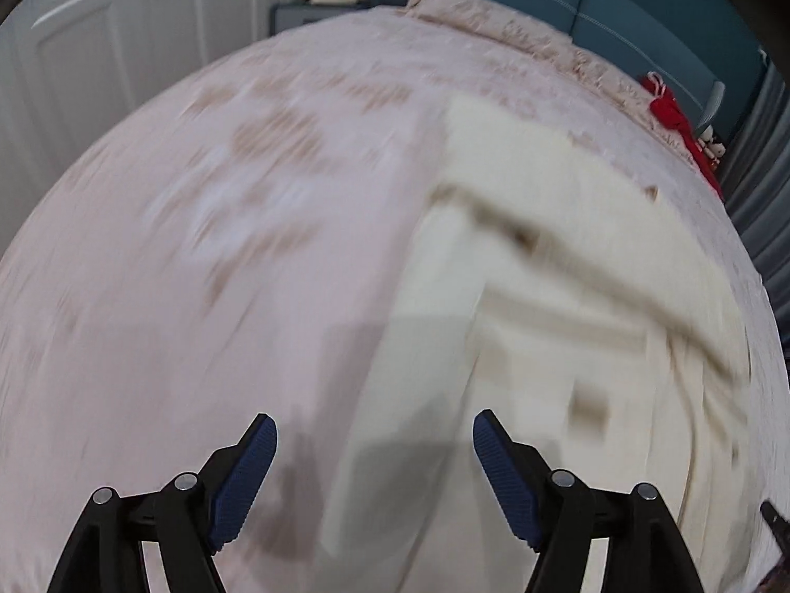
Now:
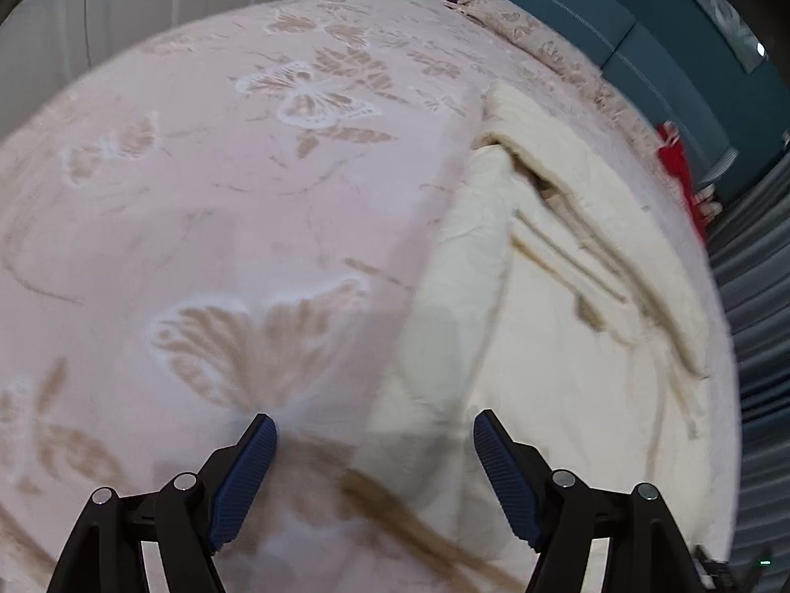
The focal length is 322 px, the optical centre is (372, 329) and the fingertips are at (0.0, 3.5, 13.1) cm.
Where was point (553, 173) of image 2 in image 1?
[528, 216]
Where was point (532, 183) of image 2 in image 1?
[506, 235]
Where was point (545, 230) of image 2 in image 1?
[530, 300]
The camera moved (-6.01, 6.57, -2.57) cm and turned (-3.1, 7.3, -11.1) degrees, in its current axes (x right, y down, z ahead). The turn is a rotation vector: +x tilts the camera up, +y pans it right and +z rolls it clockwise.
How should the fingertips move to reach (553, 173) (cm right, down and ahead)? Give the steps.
In image 1: (528, 216)
Lens distortion: too large to triangulate
Depth ≈ 23.4 cm
Right of the camera ≈ 16.5 cm
Down from the camera ≈ -14.2 cm
Offset = (right, down, depth) − fingertips = (16.5, -14.2, 23.4) − (0.0, 3.5, 13.1) = (16.5, -17.7, 10.3) cm
If I closed now, would that point be between the fingertips? no
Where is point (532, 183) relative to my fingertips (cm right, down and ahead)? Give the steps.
In image 1: (506, 235)
Lens distortion: too large to triangulate
Depth ≈ 22.8 cm
Right of the camera ≈ 13.5 cm
Down from the camera ≈ -12.3 cm
Offset = (right, down, depth) − fingertips = (13.5, -12.3, 22.8) − (0.0, 3.5, 13.1) = (13.5, -15.8, 9.7) cm
If I closed now, would that point be between the fingertips? no
